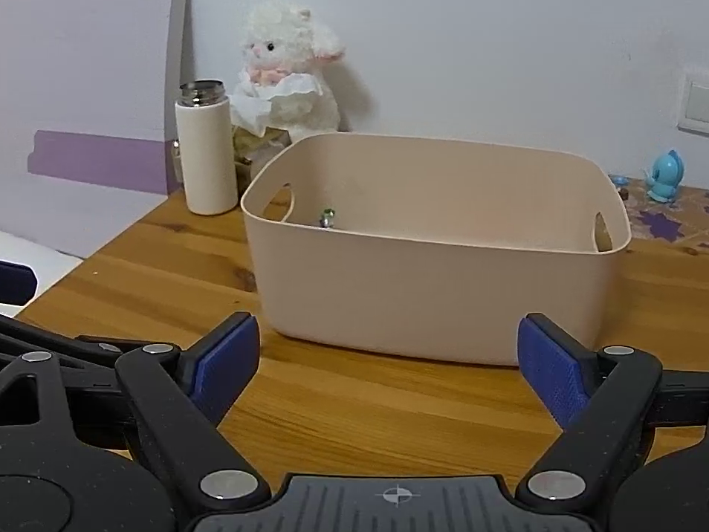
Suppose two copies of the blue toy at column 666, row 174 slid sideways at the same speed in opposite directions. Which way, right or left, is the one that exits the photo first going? right
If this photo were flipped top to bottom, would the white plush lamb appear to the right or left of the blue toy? left
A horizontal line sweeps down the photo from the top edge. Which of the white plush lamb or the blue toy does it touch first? the white plush lamb
